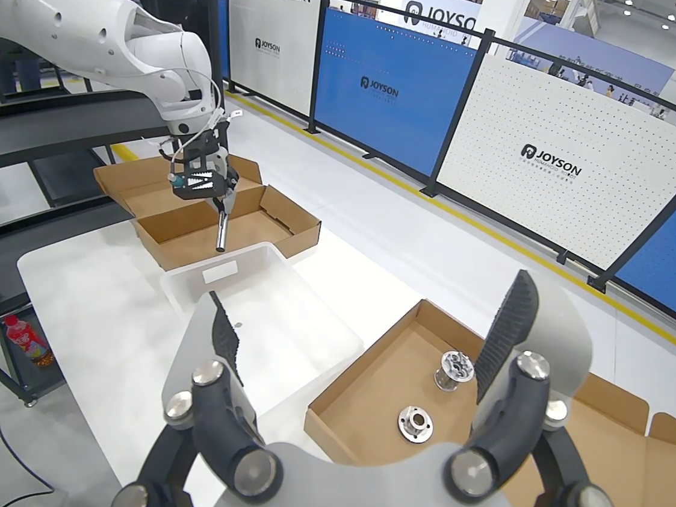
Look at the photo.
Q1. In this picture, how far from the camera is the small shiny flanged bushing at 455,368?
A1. Approx. 49.5 centimeters

